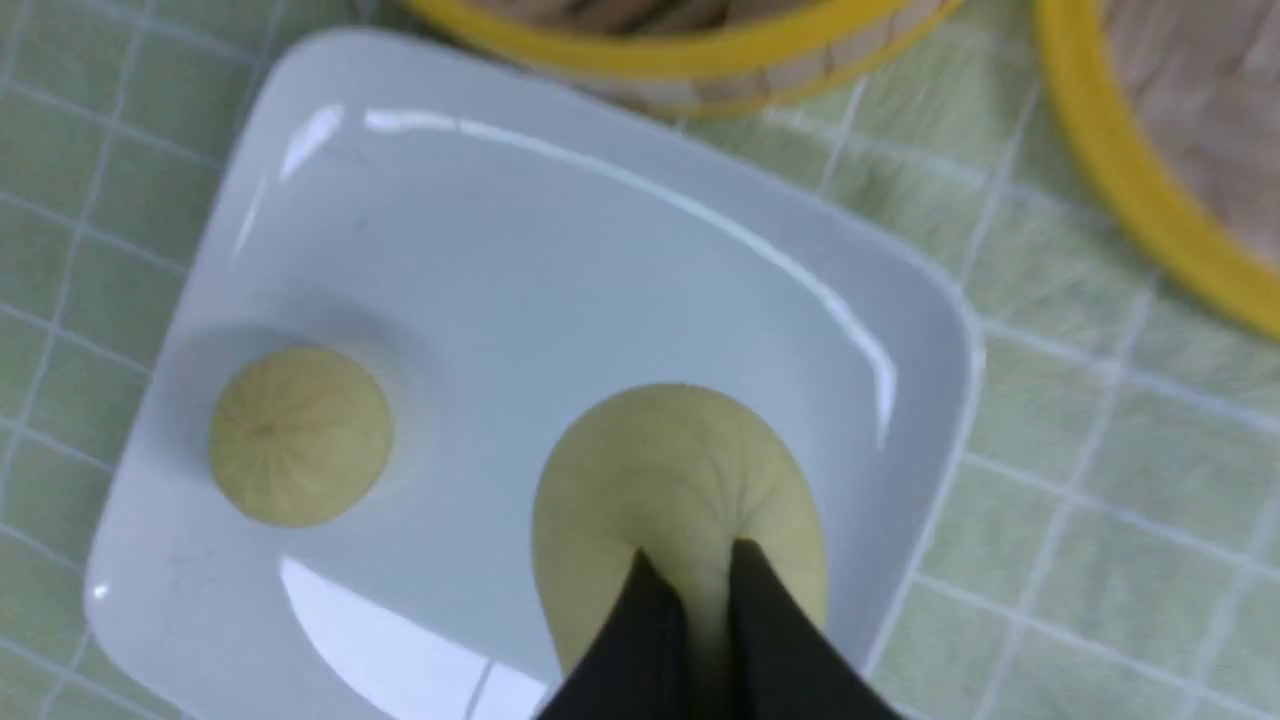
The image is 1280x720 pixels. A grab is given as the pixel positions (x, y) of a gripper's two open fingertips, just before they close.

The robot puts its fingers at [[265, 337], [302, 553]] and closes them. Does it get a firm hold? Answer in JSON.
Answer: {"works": true}

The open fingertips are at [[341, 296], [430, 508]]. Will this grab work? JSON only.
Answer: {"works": false, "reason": "slips"}

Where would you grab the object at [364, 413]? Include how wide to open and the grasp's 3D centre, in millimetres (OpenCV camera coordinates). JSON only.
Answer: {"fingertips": [[318, 315], [339, 551]], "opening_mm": 77, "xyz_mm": [-107, 18, 295]}

